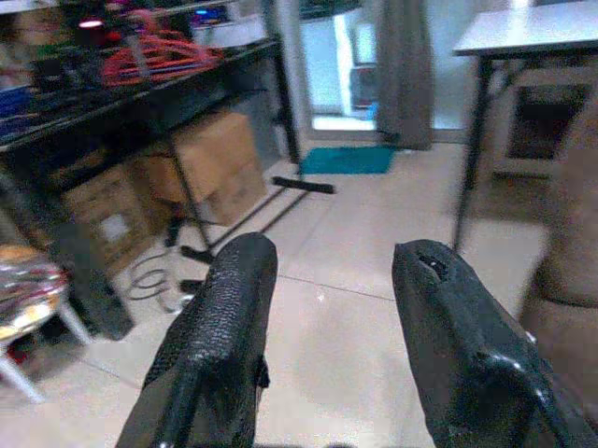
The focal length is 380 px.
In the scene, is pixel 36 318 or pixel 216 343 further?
pixel 36 318

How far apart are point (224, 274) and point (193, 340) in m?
0.016

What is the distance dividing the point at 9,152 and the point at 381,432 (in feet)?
3.448

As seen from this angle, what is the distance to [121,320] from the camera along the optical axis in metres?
1.166

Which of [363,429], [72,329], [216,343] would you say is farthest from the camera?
[72,329]

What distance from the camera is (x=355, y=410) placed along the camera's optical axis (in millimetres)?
883

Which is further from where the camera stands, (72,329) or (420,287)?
(72,329)

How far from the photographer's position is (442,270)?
0.077 m

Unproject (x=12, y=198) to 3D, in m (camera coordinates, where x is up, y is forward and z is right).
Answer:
(0.059, 0.897, -0.686)

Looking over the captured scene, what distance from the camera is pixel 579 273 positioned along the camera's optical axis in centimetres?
58.0

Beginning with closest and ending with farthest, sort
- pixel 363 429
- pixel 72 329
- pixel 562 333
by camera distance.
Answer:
pixel 562 333
pixel 363 429
pixel 72 329

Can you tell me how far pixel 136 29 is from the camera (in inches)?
40.30

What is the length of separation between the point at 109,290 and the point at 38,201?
12.94 inches

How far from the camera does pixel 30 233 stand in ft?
3.576

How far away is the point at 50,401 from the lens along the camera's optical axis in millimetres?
1009

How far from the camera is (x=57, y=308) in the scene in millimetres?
988

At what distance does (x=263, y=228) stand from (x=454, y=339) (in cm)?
149.5

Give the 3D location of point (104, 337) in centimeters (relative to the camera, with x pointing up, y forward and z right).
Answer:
(-35.5, 117.6, -61.5)

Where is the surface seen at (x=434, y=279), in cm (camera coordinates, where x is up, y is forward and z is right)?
(-1.1, 7.5, 2.6)

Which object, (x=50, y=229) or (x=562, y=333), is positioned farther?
(x=50, y=229)

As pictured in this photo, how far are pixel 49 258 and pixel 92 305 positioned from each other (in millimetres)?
181

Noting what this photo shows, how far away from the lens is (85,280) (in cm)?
105.3

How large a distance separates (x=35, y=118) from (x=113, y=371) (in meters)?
0.714
